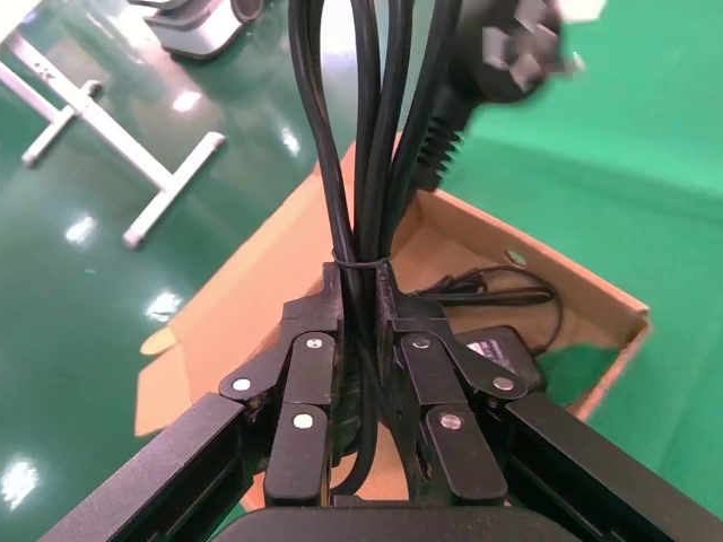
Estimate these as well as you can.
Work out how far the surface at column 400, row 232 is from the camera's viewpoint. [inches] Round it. 16in
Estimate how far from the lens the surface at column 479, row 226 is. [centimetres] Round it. 35cm
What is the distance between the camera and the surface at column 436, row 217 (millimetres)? 393mm
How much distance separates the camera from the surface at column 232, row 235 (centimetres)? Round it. 151cm
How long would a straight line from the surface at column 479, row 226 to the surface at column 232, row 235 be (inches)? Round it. 50in
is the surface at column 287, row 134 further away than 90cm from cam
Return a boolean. True
